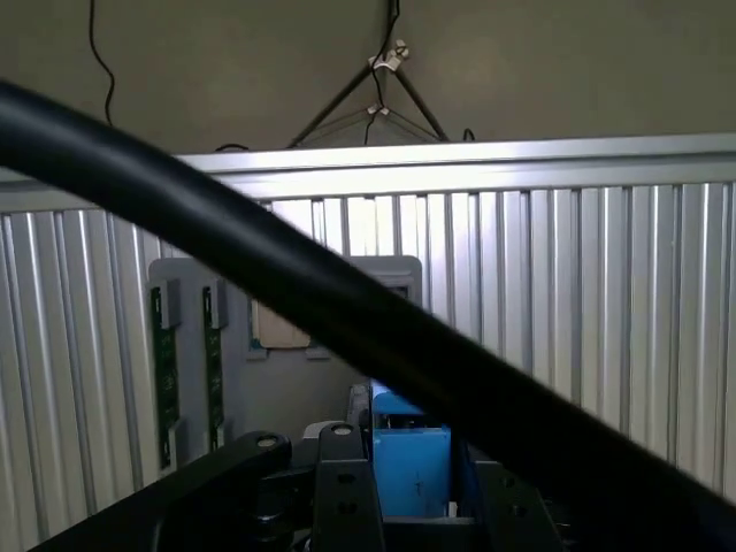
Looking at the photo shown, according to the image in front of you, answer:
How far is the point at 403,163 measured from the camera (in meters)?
0.349

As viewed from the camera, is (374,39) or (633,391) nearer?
(633,391)

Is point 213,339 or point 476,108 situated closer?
point 213,339

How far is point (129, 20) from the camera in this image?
44.60 inches

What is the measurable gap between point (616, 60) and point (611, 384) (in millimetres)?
1131

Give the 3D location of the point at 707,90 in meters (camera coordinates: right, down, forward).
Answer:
(0.889, -0.499, 1.170)

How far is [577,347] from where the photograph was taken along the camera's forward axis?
14.28 inches

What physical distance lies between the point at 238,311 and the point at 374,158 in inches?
6.12

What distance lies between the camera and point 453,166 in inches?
13.77

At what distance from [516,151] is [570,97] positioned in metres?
0.993

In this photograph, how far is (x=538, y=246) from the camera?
1.166ft

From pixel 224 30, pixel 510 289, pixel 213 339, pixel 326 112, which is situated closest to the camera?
pixel 213 339

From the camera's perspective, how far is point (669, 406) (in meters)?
0.369

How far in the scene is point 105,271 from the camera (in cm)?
34.9

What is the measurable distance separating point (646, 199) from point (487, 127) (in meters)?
0.881

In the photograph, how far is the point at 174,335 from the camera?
1.135 ft

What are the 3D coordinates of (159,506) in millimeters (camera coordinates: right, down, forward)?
(-37, 40, 79)

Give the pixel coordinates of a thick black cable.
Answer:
[288,299]
